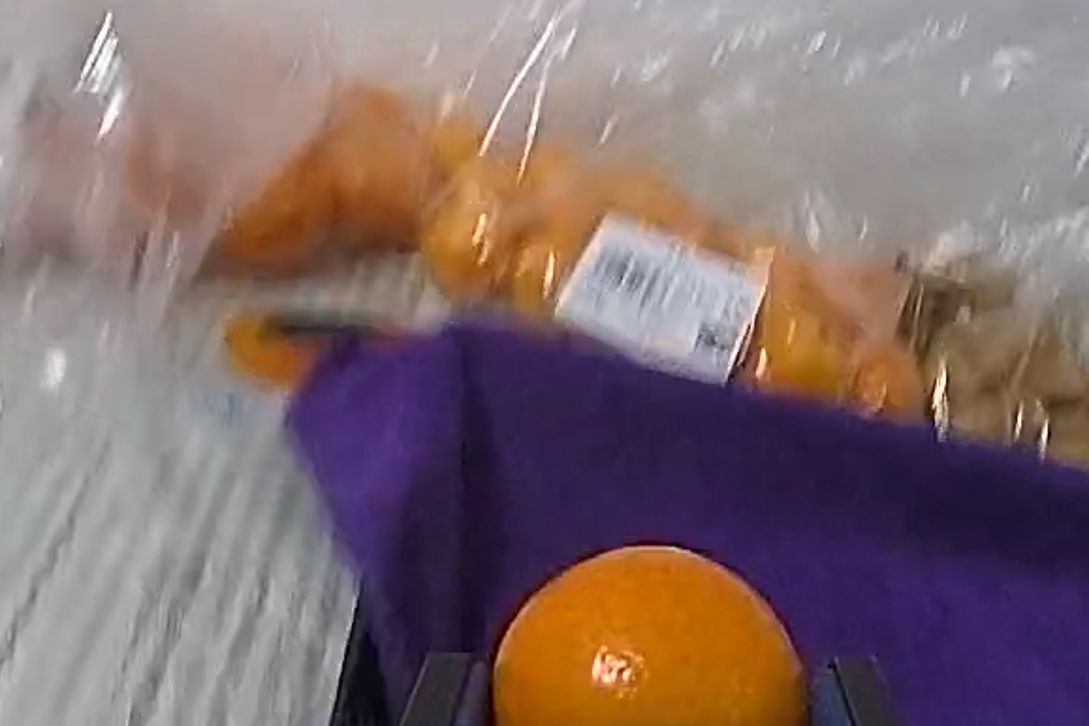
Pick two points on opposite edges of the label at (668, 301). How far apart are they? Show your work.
Physical size ≈ 5.9 cm
Opposite edges: (574, 265), (750, 334)
Size in the image = √((750 - 574)² + (334 - 265)²) = 189 px
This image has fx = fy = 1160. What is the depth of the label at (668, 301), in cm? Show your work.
Depth = focal length × physical size / size in the image = 1160 × 5.9 / 189 = 36.2 cm
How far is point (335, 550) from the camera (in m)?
0.263
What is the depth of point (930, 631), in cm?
29.5
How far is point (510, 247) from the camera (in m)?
0.359
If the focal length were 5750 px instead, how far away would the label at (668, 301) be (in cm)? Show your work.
Depth = focal length × physical size / size in the image = 5750 × 5.9 / 189 = 179.5 cm
